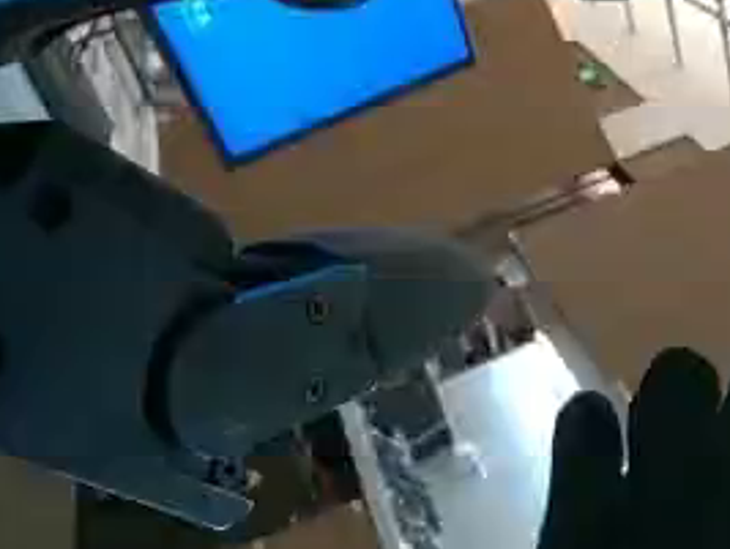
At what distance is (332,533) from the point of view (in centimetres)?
268.1

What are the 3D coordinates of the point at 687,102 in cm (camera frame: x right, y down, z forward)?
(140.1, -74.7, 451.2)

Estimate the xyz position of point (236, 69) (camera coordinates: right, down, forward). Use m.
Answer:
(-0.159, -0.259, 1.354)

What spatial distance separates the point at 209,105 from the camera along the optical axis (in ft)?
4.498

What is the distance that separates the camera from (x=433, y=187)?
284.3 cm

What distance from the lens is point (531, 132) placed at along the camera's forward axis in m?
2.887

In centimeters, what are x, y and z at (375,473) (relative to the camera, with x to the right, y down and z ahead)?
(3.5, 51.3, 283.2)

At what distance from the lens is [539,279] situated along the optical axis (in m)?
3.335

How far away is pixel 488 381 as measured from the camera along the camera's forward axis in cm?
328.5

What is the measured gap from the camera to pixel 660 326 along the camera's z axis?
299.8 centimetres

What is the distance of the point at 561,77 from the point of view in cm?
292.9

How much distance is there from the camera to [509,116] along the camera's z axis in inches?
113.86
